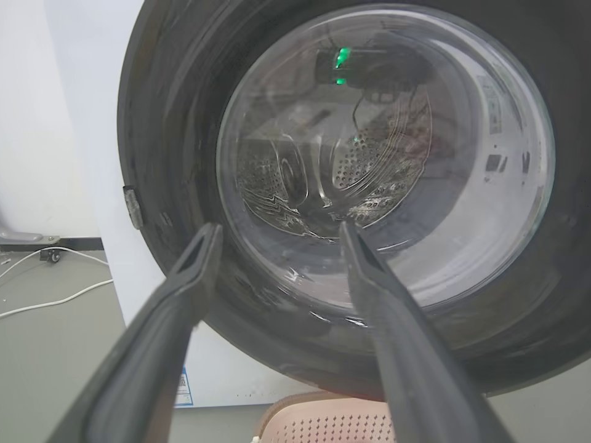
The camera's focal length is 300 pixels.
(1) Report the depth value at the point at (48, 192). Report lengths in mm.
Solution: 924 mm
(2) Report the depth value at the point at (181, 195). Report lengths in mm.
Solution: 334 mm
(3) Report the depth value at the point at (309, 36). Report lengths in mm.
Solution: 297 mm
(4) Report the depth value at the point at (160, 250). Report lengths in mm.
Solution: 340 mm
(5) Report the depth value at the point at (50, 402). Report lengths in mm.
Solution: 573 mm
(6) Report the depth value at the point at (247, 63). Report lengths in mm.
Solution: 298 mm
